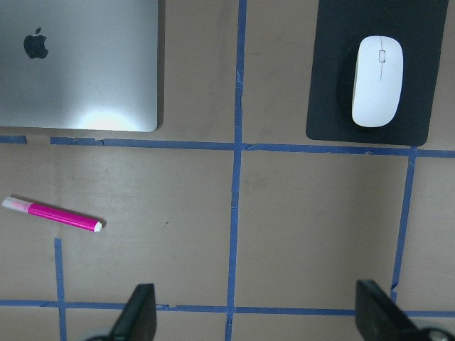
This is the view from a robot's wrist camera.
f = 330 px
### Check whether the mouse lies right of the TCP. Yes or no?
yes

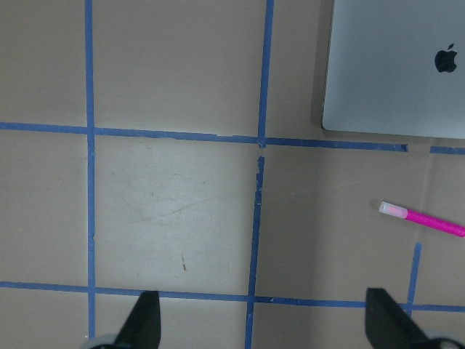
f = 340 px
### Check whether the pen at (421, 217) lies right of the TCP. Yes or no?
yes

